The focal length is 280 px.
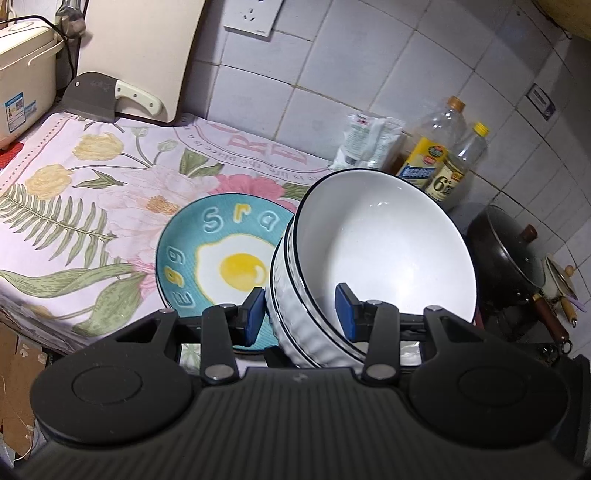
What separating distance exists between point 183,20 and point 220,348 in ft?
1.631

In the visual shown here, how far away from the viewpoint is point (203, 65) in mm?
435

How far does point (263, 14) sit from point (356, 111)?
0.259m

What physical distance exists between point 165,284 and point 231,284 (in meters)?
0.076

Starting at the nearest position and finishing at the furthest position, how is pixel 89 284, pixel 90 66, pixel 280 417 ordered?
pixel 280 417 < pixel 89 284 < pixel 90 66

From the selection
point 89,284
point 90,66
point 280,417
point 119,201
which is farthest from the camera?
point 90,66

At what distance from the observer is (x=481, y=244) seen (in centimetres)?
51.0

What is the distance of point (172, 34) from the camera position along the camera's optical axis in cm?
35.0

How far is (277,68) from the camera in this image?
1.458 ft

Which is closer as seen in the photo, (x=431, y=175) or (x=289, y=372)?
(x=289, y=372)

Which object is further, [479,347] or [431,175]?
[431,175]

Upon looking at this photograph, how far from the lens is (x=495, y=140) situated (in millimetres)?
503

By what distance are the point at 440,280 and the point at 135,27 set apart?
57.7cm

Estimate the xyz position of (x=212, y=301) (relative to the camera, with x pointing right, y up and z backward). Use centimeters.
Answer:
(-9.0, -7.8, -27.3)

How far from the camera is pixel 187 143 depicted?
45.3cm

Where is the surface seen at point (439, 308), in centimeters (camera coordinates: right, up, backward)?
(5.5, -3.1, -9.4)

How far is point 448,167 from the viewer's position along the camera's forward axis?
1.703 ft

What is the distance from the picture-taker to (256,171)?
0.467 m

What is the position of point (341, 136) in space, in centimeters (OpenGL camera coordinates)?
(9.1, 19.0, -54.5)

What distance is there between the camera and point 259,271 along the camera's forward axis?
0.318 meters

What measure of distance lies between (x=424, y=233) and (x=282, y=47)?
415 mm

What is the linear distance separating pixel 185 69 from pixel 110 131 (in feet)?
0.581

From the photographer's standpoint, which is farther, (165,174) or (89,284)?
(165,174)
